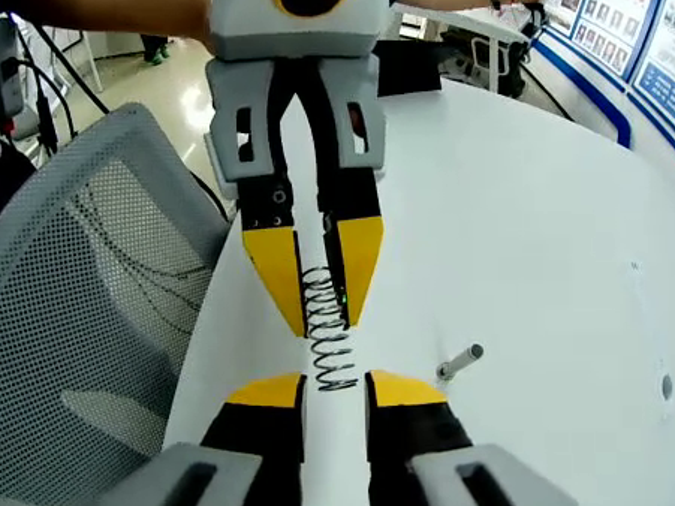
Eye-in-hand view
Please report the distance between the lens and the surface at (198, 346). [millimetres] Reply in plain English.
The distance between the lens and the surface at (198, 346) is 241mm.
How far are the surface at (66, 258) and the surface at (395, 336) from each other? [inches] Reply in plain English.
The distance from the surface at (66, 258) to the surface at (395, 336) is 11.0in.
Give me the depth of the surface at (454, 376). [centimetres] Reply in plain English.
From where the picture was taken, the surface at (454, 376) is about 24.8cm away.
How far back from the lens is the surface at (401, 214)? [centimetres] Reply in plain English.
The surface at (401, 214) lies at roughly 35.2cm from the camera.
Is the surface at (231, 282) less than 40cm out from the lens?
yes
